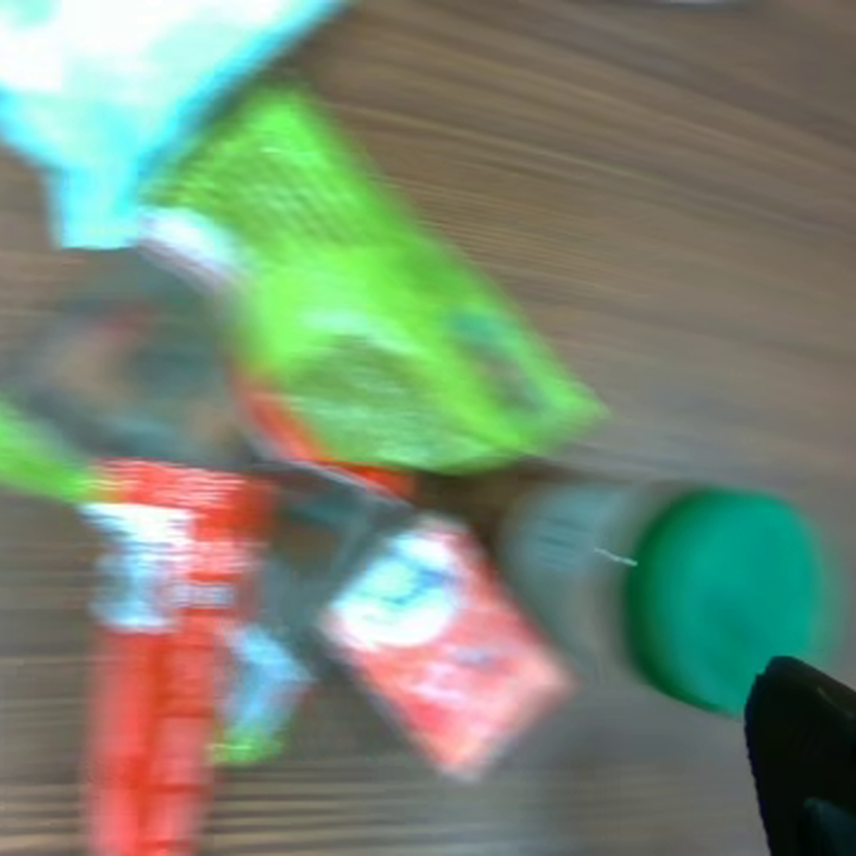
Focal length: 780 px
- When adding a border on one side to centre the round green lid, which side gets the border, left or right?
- right
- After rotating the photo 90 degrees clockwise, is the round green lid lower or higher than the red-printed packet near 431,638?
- lower
